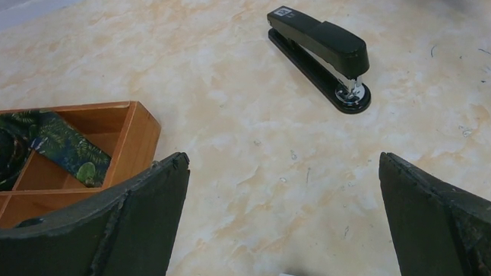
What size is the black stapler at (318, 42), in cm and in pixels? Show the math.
True span ≈ 13.6 cm
Edges: (283, 6), (370, 95)
Apparent span = √((370 - 283)² + (95 - 6)²) = 124 px
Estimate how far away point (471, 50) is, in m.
0.338
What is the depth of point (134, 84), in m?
0.386
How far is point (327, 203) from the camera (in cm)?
27.4
